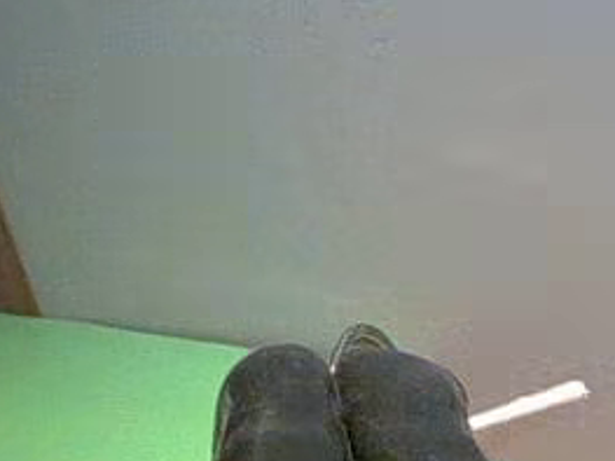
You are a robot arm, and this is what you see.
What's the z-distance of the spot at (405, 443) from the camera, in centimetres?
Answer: 7.3
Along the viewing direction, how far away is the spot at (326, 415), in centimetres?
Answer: 8.0
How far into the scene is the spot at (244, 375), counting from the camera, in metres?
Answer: 0.091
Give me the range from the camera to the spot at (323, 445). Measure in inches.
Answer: 2.9
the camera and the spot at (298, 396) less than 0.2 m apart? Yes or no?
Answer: yes
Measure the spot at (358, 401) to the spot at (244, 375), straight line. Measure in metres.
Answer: 0.013
